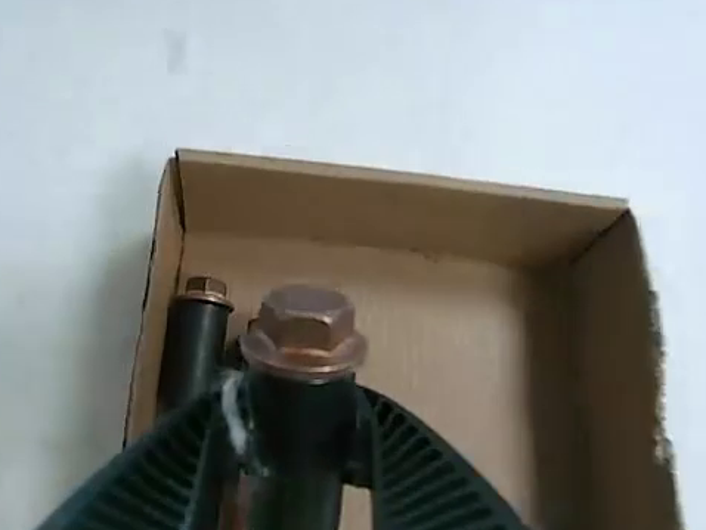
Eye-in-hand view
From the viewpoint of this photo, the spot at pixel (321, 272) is 246 millimeters away.
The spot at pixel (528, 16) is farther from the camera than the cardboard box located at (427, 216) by 86 millimeters.
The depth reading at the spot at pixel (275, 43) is 288 millimeters.
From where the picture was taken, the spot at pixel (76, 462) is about 204 millimeters away.
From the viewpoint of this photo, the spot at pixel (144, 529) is 87 millimeters away.
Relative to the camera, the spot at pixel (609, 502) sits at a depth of 221 millimeters.
